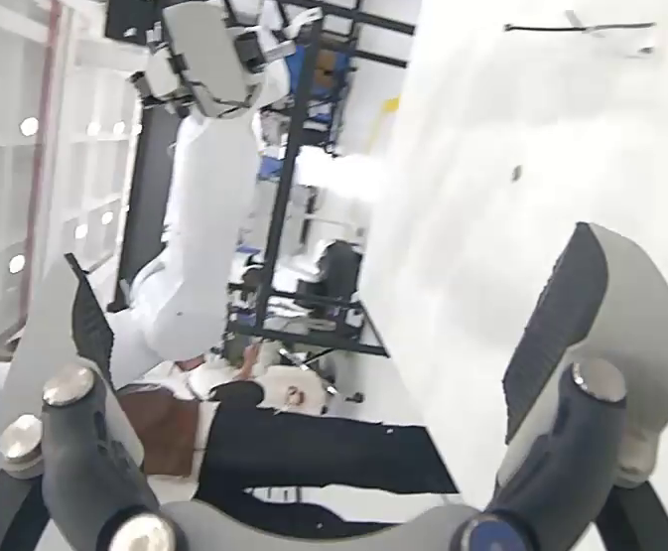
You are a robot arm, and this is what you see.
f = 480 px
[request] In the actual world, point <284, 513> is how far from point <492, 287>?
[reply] 0.772 metres
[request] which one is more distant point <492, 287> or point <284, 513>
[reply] Point <284, 513>
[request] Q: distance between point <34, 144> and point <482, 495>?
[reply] 4.715 metres
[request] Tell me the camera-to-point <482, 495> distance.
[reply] 0.363 metres
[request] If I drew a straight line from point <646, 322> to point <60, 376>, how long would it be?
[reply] 0.098 metres
